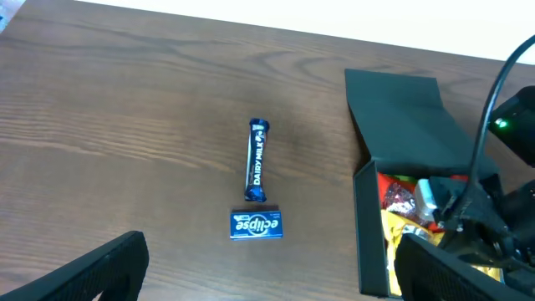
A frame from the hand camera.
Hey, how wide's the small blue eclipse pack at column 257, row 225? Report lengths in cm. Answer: 3.7 cm.
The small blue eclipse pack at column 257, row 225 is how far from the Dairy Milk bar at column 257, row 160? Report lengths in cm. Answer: 10.0 cm.
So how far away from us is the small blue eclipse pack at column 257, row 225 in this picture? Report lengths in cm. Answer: 40.1 cm.
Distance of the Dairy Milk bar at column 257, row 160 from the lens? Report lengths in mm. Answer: 435 mm.
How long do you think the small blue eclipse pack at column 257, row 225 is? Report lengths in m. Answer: 0.076 m.
